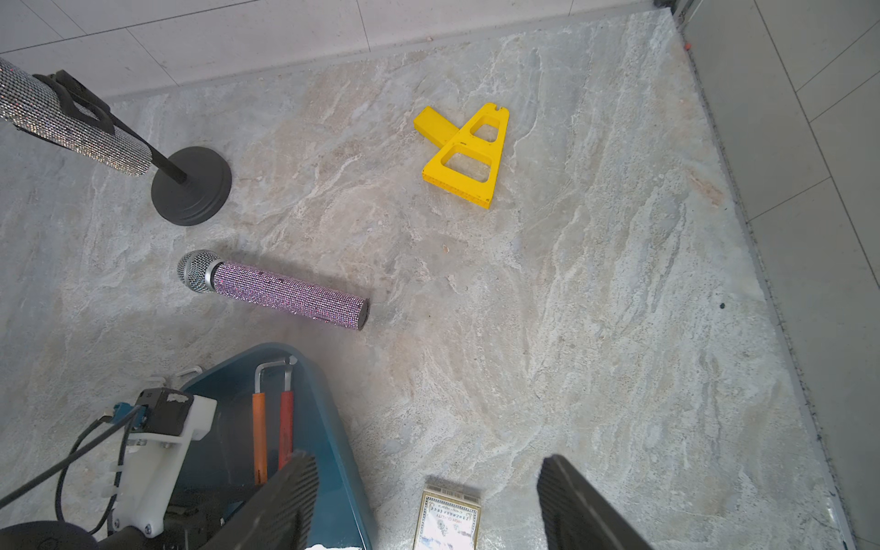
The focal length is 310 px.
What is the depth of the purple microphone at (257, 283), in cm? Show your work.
Real size ≈ 26.1 cm
Edges: (178, 265), (368, 310)
Size in the image = sqrt((368 - 178)^2 + (310 - 265)^2) = 195 px
Distance from the camera = focal length * real size / size in the image = 310 * 26.1 / 195 = 41.5 cm
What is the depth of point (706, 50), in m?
0.417
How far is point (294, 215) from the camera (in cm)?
45.2
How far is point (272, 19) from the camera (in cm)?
46.0
